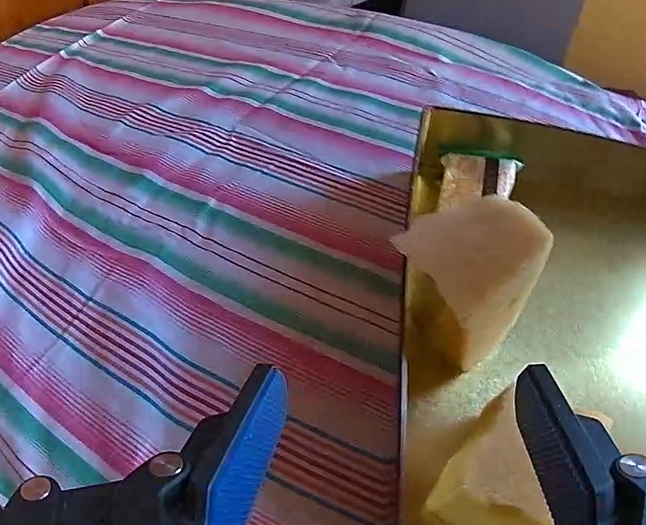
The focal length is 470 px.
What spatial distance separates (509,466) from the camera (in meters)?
0.16

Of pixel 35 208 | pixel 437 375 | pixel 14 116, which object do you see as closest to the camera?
pixel 437 375

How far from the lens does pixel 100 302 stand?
0.26 m

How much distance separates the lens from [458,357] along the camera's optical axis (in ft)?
0.72

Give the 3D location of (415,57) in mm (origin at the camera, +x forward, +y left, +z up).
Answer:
(458, -93, 217)

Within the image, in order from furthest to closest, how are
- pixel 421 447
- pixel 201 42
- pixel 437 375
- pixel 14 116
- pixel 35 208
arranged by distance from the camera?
1. pixel 201 42
2. pixel 14 116
3. pixel 35 208
4. pixel 437 375
5. pixel 421 447

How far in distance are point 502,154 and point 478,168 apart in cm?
3.6

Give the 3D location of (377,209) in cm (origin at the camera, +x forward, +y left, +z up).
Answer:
(31.4, -3.6, 3.5)

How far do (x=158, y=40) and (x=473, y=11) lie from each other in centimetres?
69.2

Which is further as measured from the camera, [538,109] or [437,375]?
[538,109]

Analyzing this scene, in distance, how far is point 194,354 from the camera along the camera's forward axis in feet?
0.79

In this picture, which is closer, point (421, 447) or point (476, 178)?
point (421, 447)

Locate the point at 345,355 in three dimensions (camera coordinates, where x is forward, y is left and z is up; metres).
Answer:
(0.244, -0.011, -0.049)

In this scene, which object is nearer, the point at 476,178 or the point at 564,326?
the point at 564,326

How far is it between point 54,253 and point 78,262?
0.02 meters

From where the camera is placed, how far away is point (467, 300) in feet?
0.59

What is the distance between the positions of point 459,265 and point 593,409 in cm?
12.4

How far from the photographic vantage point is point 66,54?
487mm

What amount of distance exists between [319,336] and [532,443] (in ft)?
0.54

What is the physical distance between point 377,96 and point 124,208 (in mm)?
241

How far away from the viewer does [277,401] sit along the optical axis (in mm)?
110

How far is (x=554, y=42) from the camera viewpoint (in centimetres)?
81.8

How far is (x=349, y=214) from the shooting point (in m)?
0.31
